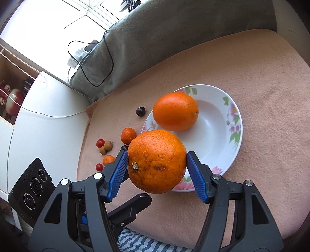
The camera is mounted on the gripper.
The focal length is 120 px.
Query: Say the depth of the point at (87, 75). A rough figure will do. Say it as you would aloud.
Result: Fifteen inches
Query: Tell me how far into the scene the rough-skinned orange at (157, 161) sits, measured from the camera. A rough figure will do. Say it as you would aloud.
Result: Four inches
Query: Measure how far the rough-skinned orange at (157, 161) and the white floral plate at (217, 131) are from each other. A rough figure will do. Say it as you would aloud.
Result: Four inches
